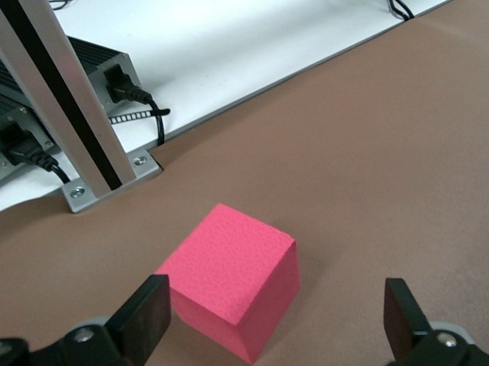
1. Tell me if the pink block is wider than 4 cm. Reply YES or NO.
YES.
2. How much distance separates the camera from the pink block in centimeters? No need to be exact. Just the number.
21
